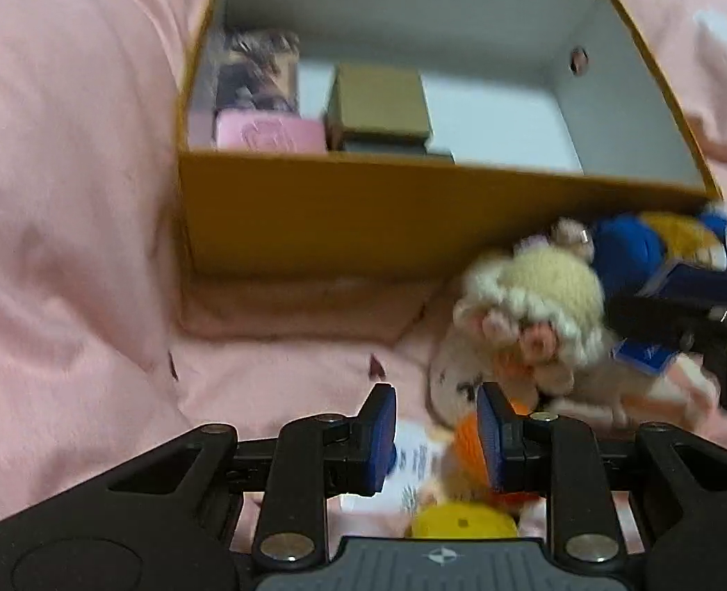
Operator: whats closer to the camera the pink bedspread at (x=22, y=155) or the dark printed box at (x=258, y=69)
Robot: The pink bedspread
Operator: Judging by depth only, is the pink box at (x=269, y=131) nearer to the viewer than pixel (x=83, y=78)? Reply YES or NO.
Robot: NO
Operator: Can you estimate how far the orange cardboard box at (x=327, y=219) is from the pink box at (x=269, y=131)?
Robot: About 4.5 inches
